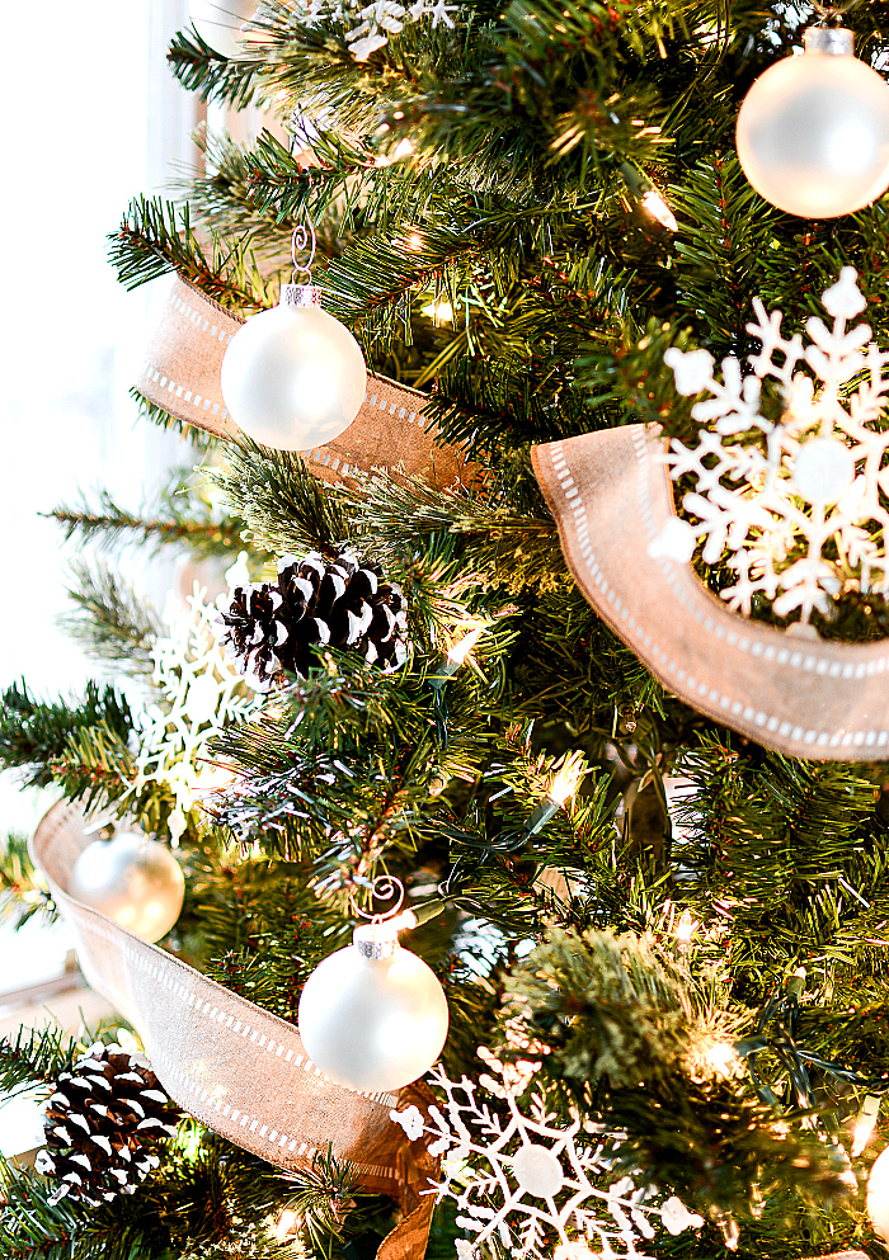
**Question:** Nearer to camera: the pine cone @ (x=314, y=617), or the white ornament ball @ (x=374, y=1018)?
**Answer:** the white ornament ball

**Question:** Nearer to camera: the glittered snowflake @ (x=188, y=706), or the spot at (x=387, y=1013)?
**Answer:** the spot at (x=387, y=1013)

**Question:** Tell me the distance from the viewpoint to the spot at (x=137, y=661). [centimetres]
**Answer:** 91.1 centimetres

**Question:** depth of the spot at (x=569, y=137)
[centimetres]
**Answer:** 52.0 centimetres

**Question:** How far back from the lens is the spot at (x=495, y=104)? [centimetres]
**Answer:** 52.8 centimetres

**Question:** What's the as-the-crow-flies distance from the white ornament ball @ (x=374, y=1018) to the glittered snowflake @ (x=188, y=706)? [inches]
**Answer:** 8.3 inches

